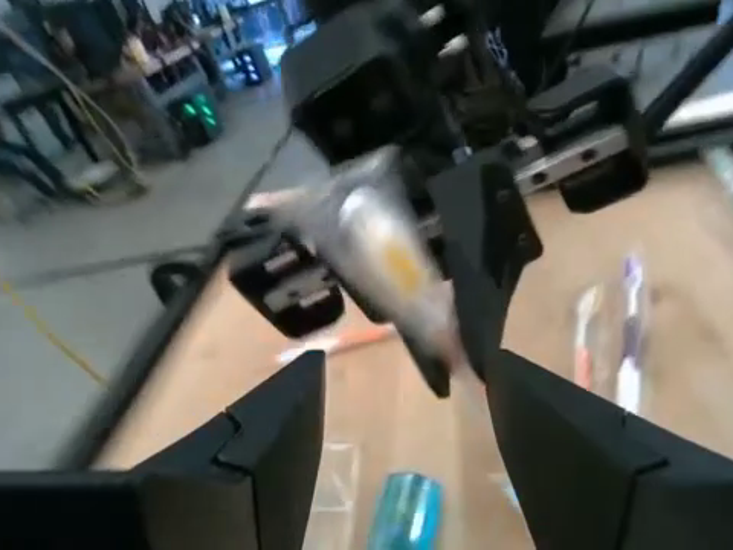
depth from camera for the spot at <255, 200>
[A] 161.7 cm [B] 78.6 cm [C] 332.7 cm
[B]
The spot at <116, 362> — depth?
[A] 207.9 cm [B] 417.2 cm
[A]
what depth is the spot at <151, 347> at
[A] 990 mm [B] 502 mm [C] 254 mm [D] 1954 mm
[B]
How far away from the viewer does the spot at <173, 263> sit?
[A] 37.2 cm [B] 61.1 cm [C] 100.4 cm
[B]
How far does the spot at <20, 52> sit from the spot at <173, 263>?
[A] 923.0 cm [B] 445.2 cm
[B]
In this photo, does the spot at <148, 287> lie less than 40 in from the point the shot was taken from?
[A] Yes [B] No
[B]
